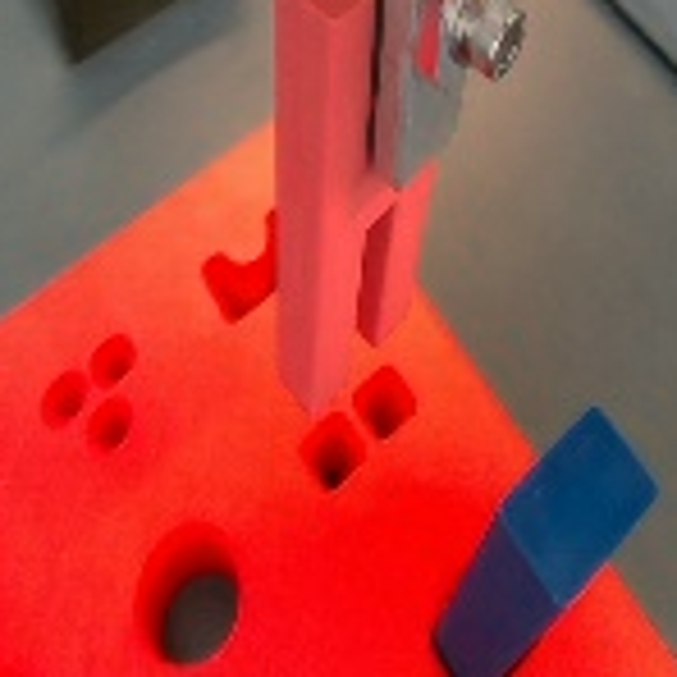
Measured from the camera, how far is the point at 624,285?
1.166ft

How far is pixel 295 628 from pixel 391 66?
0.17 meters

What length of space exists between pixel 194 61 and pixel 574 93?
216mm

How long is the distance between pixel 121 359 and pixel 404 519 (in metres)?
0.12

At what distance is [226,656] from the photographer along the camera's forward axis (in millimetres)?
242

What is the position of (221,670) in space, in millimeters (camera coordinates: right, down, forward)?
(-38, 81, 241)

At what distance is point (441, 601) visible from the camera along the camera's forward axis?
0.25 meters

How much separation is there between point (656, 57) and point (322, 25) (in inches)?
14.35

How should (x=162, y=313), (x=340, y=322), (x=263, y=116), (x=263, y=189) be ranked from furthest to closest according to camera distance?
(x=263, y=116) → (x=263, y=189) → (x=162, y=313) → (x=340, y=322)

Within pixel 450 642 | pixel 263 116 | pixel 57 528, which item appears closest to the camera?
pixel 450 642

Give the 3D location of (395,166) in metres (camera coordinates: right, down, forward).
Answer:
(0.011, -0.024, 0.132)

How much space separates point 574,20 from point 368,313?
0.29m

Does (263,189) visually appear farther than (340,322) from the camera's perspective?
Yes

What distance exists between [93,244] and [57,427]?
0.10 metres

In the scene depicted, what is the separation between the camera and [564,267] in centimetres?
35.9

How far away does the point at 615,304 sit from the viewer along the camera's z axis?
352 mm

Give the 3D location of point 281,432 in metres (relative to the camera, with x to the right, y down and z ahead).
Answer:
(-0.021, 0.026, 0.270)

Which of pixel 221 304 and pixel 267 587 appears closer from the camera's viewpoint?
pixel 267 587

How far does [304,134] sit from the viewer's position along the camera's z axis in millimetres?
129

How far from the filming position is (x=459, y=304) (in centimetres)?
34.9

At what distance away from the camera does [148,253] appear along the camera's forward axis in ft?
0.97

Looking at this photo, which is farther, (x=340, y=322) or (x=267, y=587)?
(x=267, y=587)

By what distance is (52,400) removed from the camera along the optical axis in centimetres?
27.6
